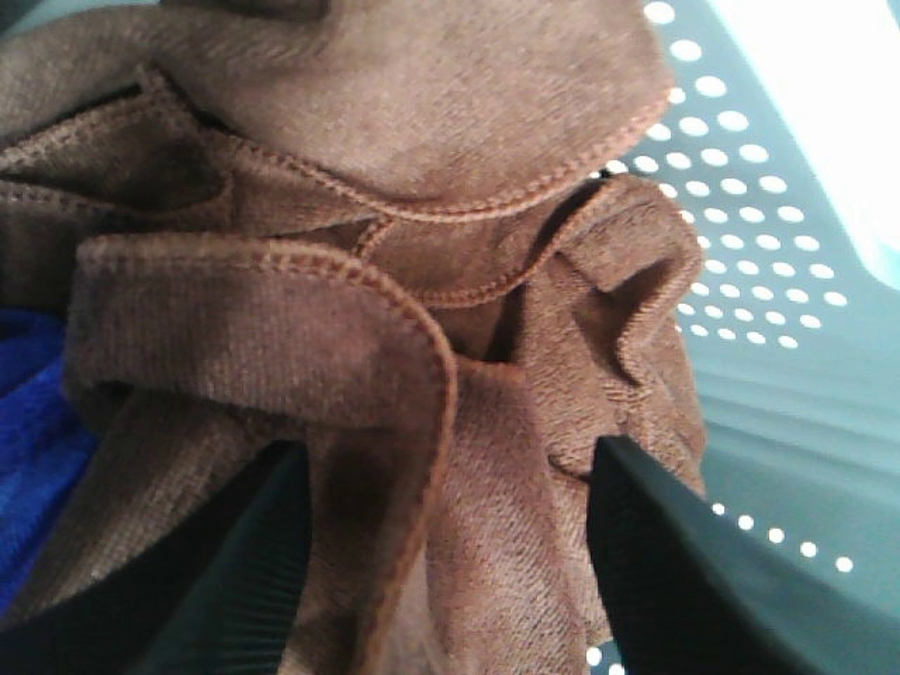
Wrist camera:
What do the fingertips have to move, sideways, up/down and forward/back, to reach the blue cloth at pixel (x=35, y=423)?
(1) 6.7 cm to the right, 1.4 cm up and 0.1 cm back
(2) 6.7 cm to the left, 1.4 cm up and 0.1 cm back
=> 2
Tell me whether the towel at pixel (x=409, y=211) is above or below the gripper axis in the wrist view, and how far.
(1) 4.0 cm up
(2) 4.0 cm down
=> 1
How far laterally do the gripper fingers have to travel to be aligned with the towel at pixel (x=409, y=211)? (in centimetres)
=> 0.7 cm to the left
